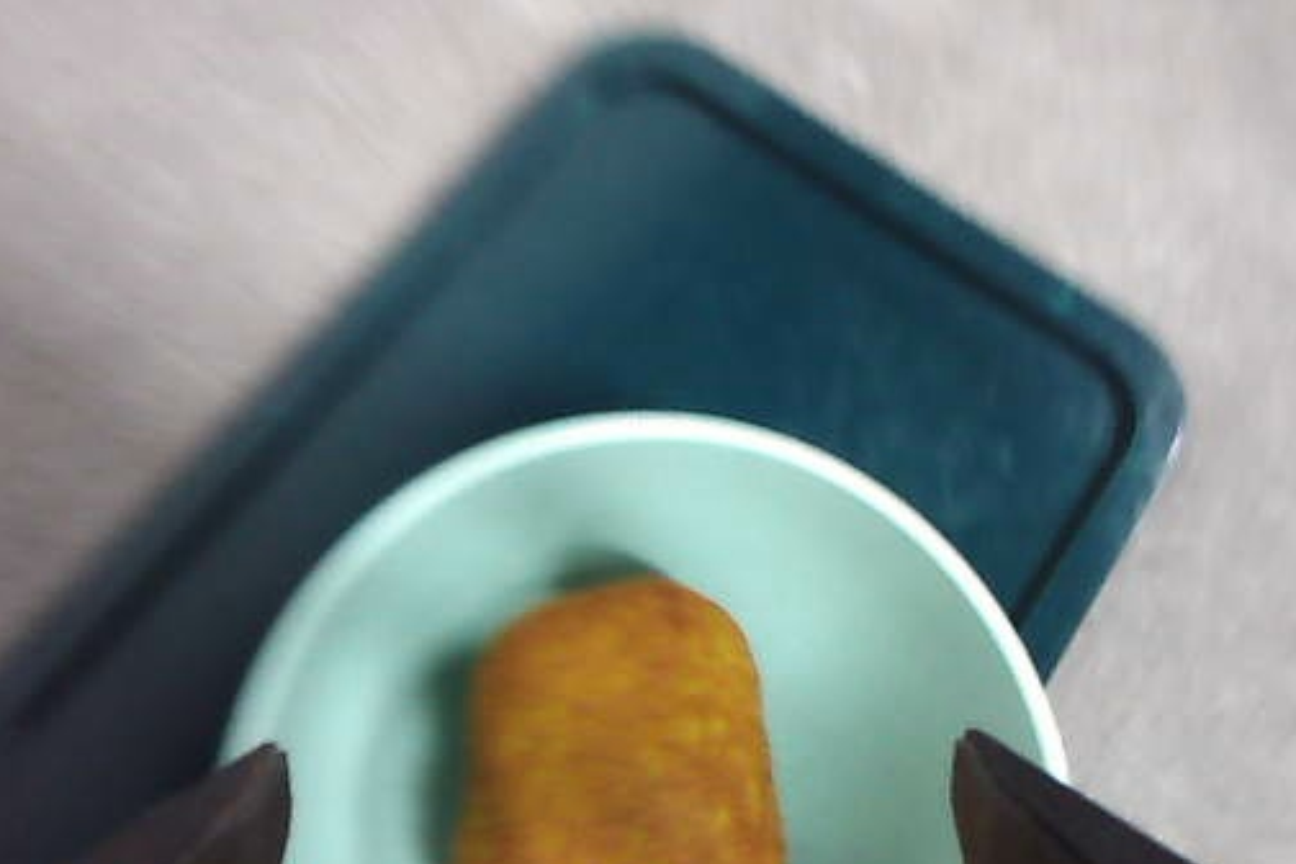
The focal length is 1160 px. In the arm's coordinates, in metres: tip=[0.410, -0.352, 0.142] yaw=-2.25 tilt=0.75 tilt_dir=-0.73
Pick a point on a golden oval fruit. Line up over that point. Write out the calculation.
Golden oval fruit: at (621, 806)
Spot straight below the gripper: (619, 835)
Offset right in the image ≈ 0.000 m
Offset up in the image ≈ 0.005 m
Image right, in the arm's axes = (cos(yaw), sin(yaw)) = (cos(-2.25), sin(-2.25)) = (-0.628, -0.778)
Image up, in the arm's axes = (-sin(yaw), cos(yaw)) = (0.778, -0.628)
Move = offset right × image right + offset up × image up = 0.000 × (-0.628, -0.778) + 0.005 × (0.778, -0.628) = (0.004, -0.003) m
Target = tip + move = (0.410, -0.352) + (0.004, -0.003) = (0.414, -0.355) m
Length of the move = √(0.004² + (-0.003)²) = 0.005 m
Lined up already (within 0.02 m)? 0.005 < 0.02, so yes
